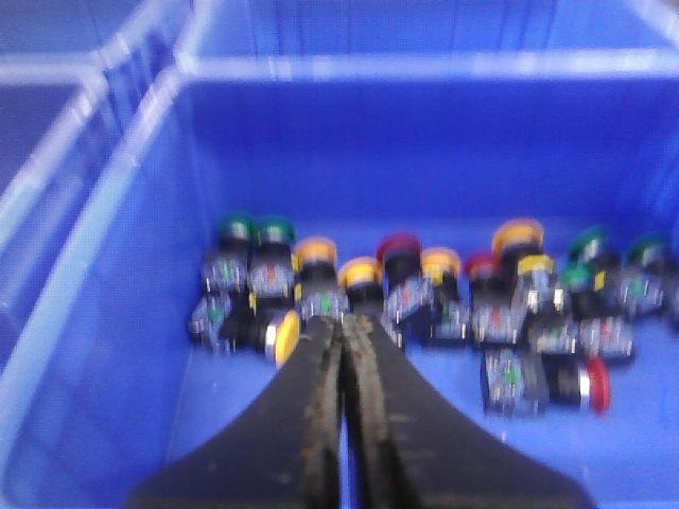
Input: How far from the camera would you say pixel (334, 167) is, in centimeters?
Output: 43.5
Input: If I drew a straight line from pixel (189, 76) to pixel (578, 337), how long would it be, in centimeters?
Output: 33.4
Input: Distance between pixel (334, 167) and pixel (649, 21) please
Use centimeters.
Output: 29.8
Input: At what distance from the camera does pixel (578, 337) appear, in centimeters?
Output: 37.2
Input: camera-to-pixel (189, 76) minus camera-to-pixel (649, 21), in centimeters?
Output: -7.2
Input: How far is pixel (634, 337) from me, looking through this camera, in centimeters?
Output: 39.8
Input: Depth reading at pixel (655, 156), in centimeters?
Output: 43.1
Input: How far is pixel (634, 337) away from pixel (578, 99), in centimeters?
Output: 18.4
